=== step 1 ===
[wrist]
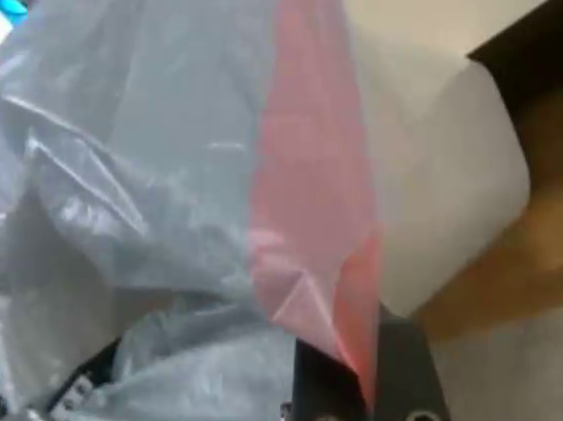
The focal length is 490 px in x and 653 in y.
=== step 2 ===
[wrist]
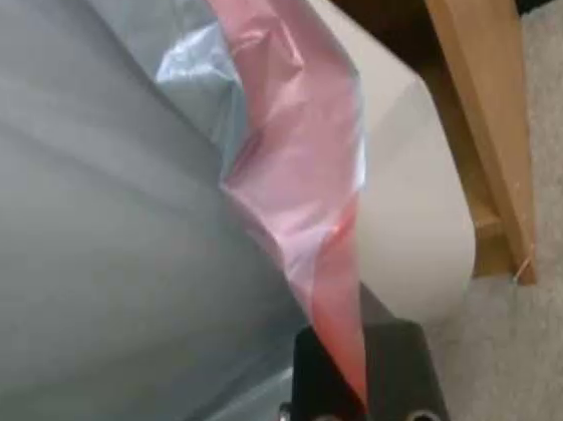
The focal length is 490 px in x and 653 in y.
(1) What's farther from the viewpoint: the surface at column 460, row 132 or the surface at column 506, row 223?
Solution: the surface at column 460, row 132
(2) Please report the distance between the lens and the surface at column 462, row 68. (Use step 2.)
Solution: 34.6 cm
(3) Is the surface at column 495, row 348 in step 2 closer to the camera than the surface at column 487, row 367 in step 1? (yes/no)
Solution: yes
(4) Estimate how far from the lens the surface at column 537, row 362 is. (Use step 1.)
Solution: 50.9 cm
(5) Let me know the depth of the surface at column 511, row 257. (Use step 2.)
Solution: 44.6 cm
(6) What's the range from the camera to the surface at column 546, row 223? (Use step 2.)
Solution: 46.2 cm
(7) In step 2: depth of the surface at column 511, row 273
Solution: 45.5 cm
